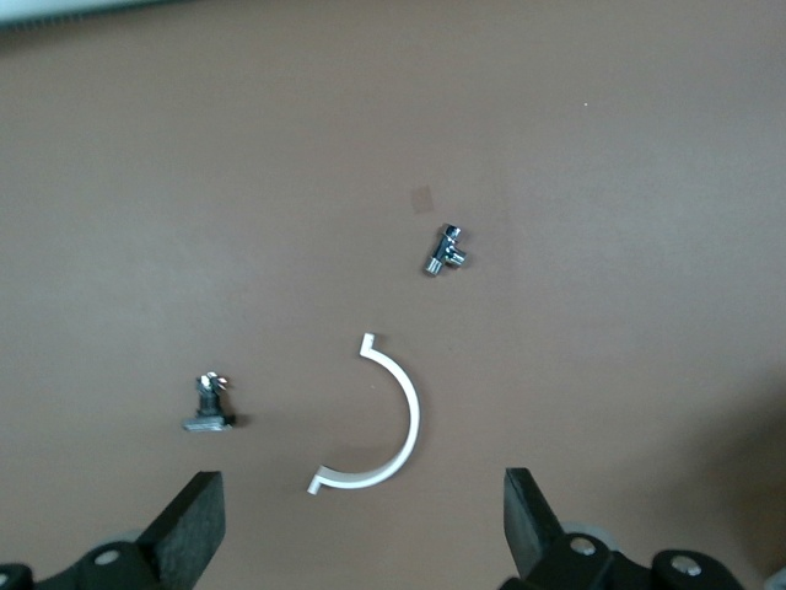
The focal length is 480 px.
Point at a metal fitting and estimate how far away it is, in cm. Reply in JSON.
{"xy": [448, 255], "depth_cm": 53.4}
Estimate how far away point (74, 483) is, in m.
0.587
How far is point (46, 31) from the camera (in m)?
0.593
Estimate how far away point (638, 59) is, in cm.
52.8
